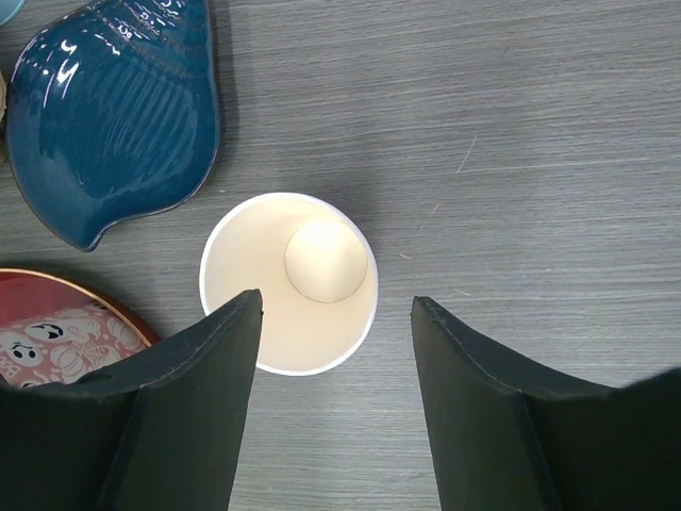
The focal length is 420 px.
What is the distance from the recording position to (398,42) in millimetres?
283

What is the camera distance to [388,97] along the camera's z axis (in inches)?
11.32

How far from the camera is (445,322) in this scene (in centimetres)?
11.3

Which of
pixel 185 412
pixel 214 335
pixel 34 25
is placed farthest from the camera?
pixel 34 25

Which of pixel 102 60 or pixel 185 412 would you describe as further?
pixel 102 60

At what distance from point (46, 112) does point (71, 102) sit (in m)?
0.019

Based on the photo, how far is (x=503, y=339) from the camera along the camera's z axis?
11.56 inches

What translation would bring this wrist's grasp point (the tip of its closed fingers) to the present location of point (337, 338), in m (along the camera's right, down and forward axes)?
(0.001, 0.026, 0.073)

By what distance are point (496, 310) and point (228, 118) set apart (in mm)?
237

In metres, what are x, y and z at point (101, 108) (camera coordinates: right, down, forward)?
(-0.174, -0.106, 0.298)

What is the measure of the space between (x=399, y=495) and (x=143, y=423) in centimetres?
30.9

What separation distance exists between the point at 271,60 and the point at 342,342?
0.682 ft

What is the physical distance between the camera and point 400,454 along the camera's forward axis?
12.32 inches

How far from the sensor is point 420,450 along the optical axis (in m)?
0.310

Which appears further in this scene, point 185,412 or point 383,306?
point 383,306

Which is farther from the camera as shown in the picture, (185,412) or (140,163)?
(140,163)

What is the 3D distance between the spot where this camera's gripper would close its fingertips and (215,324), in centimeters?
5.0

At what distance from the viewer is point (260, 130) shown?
302mm

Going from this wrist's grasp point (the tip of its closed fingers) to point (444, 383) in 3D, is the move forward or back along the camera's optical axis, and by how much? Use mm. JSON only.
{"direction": "back", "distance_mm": 48}

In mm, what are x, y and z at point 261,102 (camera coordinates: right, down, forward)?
(-58, -110, 300)

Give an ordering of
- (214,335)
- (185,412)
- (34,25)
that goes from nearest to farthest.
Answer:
1. (185,412)
2. (214,335)
3. (34,25)

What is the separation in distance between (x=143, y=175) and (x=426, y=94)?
20.9 cm

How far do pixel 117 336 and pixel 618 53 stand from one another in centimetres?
38.8

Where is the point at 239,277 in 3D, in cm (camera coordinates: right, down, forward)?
(-5.6, 1.2, 23.0)

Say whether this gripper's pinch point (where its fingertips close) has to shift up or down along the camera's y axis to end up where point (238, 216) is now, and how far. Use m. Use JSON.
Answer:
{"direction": "up", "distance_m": 0.036}

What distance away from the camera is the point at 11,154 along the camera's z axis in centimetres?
29.8

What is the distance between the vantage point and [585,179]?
10.85 inches
